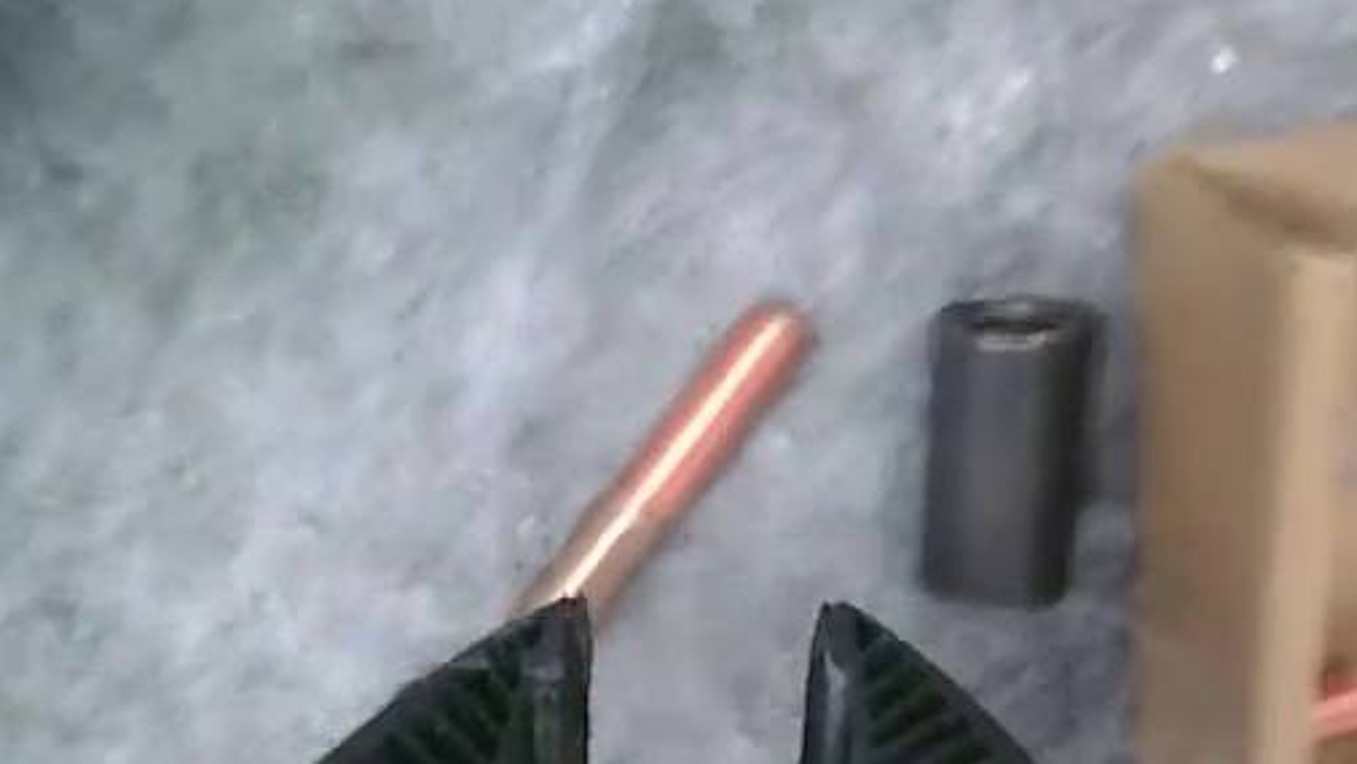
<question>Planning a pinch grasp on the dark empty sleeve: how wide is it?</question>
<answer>roughly 0.019 meters</answer>
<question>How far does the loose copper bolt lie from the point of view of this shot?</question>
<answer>roughly 0.140 meters</answer>
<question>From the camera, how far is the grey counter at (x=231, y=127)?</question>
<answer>roughly 0.128 meters</answer>
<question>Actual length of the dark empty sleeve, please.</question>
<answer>roughly 0.036 meters</answer>
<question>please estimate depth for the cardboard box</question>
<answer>roughly 0.122 meters</answer>
